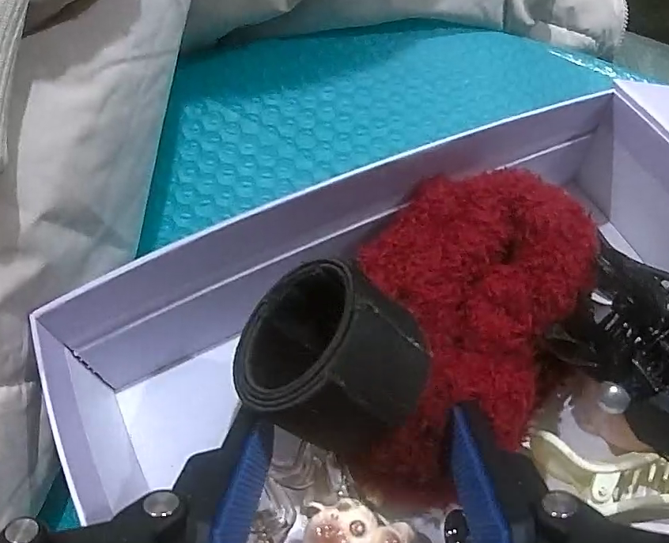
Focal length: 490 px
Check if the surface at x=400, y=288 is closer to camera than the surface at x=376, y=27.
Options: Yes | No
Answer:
Yes
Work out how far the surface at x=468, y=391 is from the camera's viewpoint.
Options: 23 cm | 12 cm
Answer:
12 cm
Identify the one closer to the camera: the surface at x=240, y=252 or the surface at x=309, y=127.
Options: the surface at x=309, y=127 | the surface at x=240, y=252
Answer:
the surface at x=240, y=252
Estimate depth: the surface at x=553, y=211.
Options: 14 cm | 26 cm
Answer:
14 cm
